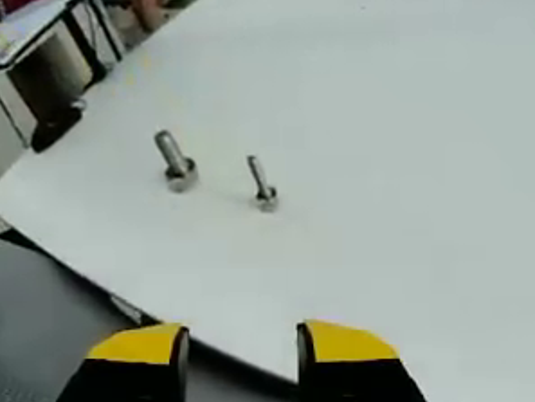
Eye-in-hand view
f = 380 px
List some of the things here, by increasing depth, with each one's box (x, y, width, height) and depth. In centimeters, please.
1. metal bolt: [247, 155, 30, 58]; 35.6 cm
2. metal bolt: [155, 130, 41, 63]; 41.9 cm

